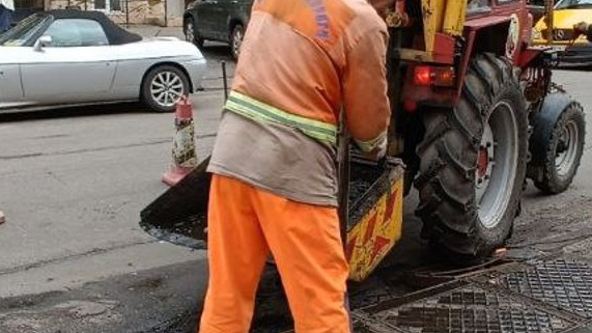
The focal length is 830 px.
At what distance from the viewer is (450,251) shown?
5.29 meters

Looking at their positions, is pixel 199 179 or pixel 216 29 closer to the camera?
pixel 199 179

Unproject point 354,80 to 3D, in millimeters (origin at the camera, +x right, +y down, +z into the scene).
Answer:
(234, -343, 3287)

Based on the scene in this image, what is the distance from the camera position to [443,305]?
4.69 m

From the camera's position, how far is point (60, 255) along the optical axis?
5.71 metres

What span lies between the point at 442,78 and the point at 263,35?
1.88 metres

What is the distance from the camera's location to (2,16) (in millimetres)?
17060

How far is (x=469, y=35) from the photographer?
5.02 meters

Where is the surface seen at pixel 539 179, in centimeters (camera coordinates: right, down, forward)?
(220, 12, 734)

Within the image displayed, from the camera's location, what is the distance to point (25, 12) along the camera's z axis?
70.6 ft

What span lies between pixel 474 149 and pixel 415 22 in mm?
859

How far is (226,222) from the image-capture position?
11.0 feet

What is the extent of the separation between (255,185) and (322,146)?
309 mm

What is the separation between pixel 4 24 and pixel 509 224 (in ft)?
45.9

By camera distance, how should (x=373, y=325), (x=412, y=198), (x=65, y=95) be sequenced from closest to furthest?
1. (x=373, y=325)
2. (x=412, y=198)
3. (x=65, y=95)

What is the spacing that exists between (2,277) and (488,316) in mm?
3013

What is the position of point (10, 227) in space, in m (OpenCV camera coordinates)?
(-2.13, 0.46, 6.31)

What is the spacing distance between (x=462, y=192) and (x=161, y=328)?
6.35ft

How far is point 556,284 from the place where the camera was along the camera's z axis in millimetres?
5037

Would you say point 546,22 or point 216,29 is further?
point 216,29

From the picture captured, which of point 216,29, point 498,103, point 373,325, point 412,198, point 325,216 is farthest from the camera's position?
point 216,29

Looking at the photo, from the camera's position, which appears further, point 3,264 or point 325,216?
point 3,264

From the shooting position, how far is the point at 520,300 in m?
4.76
